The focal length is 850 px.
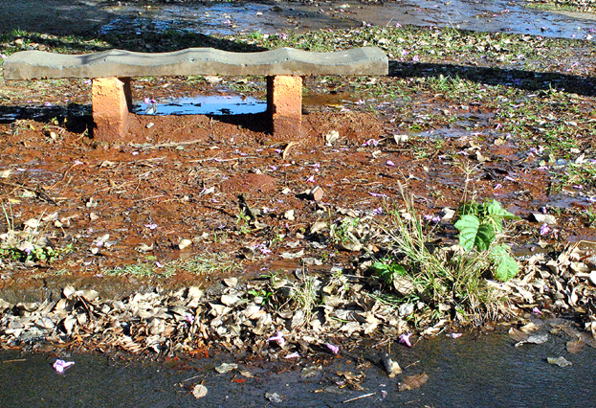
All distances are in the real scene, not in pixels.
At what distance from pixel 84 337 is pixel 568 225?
2.54 meters

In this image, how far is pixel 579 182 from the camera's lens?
508 cm

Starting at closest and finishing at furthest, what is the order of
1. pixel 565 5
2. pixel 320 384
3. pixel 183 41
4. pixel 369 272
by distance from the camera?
pixel 320 384, pixel 369 272, pixel 183 41, pixel 565 5

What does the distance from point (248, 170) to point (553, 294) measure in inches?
80.8

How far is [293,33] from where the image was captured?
938 cm

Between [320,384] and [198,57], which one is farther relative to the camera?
[198,57]

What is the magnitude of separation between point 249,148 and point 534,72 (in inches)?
134

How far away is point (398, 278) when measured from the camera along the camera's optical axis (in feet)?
12.8

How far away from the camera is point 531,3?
11.9 m

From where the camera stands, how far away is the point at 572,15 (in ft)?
35.8

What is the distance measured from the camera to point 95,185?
5.00 m

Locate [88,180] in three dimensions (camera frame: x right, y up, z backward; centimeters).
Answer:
(-123, 14, -507)

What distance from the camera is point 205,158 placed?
5.42 metres

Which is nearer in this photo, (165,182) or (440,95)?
(165,182)

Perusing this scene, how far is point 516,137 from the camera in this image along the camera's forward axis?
589 centimetres

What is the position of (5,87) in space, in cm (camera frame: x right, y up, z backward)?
(-237, 95, -702)

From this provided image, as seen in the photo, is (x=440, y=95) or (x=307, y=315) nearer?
(x=307, y=315)

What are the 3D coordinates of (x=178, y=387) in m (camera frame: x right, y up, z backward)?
(-0.46, -0.71, -3.33)

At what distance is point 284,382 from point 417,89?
14.1 feet

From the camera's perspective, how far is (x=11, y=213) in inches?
182

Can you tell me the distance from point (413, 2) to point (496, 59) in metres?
3.81

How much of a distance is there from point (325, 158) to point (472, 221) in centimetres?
167

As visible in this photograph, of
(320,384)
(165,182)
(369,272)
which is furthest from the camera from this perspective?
(165,182)
